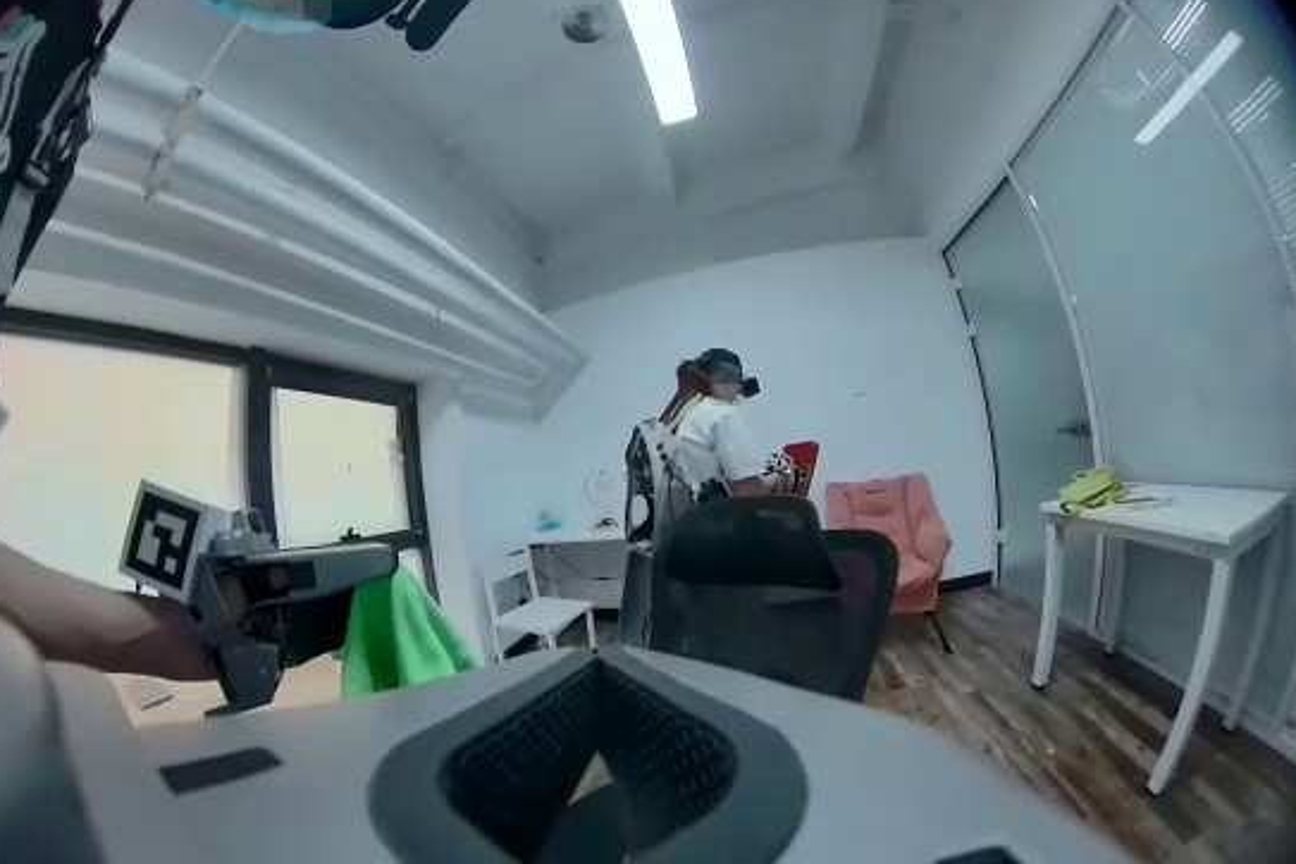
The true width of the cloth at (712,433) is 232 mm.
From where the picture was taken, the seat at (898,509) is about 1864 mm away.
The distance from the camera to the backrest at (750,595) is 672 mm.
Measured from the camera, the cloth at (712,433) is 1172 mm away.
